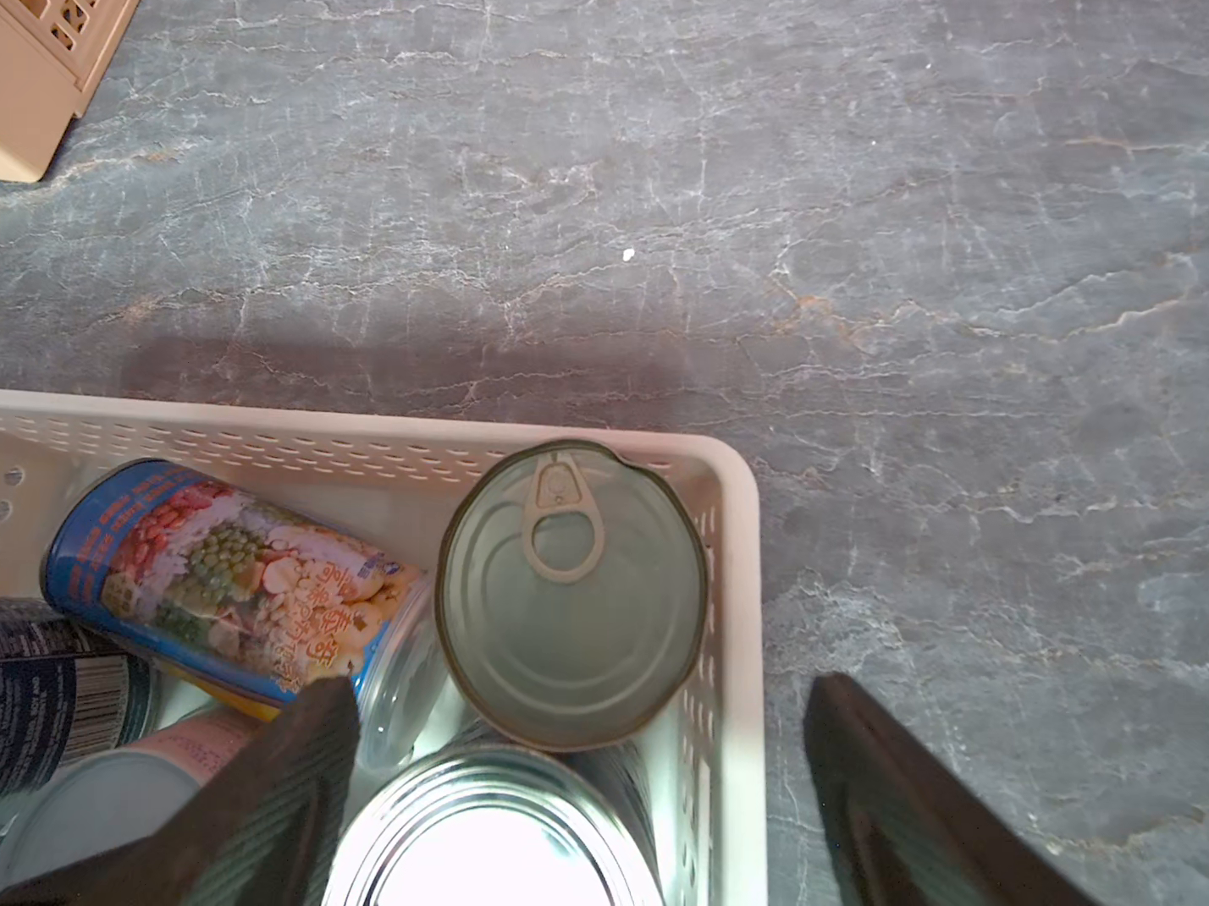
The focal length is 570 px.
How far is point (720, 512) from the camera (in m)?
0.185
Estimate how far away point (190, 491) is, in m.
0.223
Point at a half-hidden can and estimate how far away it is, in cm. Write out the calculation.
Pixel: (573, 555)
Opposite edges: (437, 573), (704, 619)
Apparent span = sqrt((704 - 437)^2 + (619 - 573)^2) = 271 px
Real span: about 7.3 cm
Distance = focal length * real span / apparent span = 570 * 7.3 / 271 = 15.4 cm
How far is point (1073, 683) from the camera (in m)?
0.231
